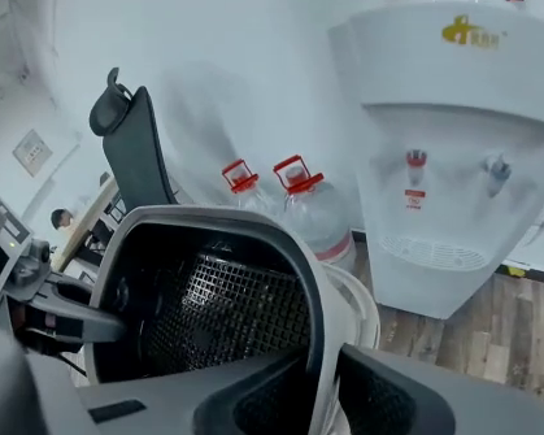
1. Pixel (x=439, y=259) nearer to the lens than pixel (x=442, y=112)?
no
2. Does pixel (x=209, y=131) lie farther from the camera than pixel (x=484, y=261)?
yes
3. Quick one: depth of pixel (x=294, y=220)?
About 64.8 centimeters.
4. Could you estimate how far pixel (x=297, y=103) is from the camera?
Somewhere near 57.0 centimeters.
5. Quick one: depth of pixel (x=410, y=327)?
Maybe 52.1 centimeters.
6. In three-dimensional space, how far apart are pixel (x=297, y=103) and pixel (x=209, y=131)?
50.2 centimeters or so.
